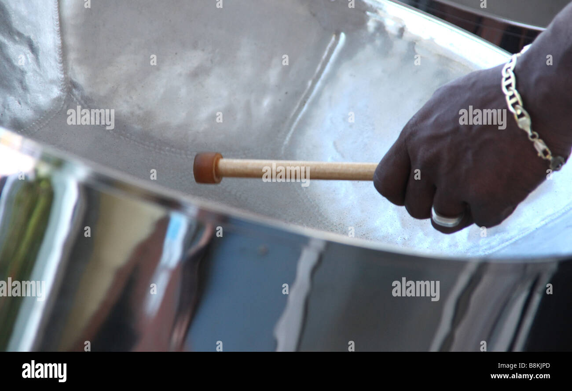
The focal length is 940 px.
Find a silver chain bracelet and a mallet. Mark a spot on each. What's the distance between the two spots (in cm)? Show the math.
Silver chain bracelet: at (524, 114), depth ≈ 57.4 cm
Mallet: at (256, 167), depth ≈ 71.8 cm
Offset across the image ≈ 17.0 cm
Depth offset = 71.8 - 57.4 = 14.4 cm
Straight-line distance = sqrt(offset across the image^2 + depth offset^2) = sqrt(17.0^2 + 14.4^2) = 22.3 cm
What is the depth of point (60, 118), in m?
0.898
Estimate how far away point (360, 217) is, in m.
0.854
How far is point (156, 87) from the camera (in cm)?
91.8
